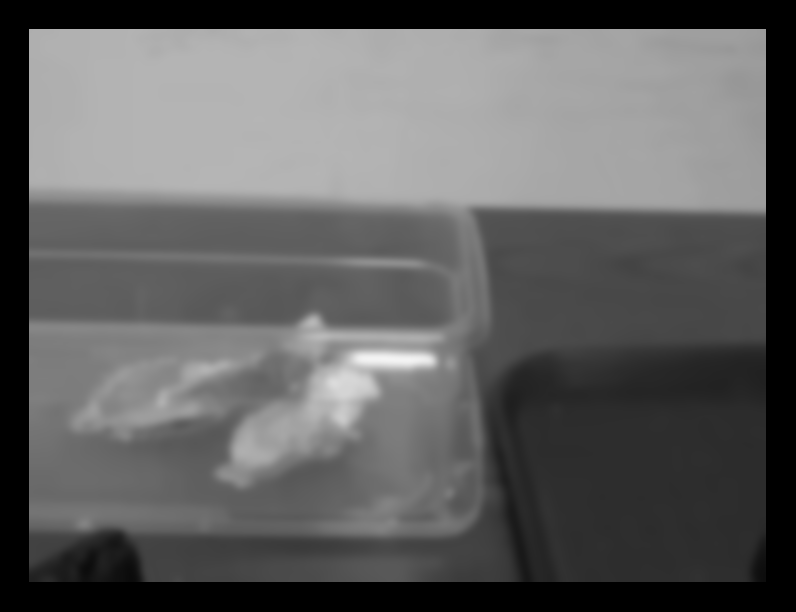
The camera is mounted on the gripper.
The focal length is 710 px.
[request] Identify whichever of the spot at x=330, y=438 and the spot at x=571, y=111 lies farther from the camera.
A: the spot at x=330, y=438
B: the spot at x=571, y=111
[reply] B
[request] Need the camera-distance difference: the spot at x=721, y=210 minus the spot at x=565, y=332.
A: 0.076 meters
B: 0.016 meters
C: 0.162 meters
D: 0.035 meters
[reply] C
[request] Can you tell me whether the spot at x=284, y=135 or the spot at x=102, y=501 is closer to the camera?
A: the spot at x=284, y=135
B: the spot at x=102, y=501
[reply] B
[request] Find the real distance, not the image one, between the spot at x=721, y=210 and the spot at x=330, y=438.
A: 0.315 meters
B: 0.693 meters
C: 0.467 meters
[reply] C
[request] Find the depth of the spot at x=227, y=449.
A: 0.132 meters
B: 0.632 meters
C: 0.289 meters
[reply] C
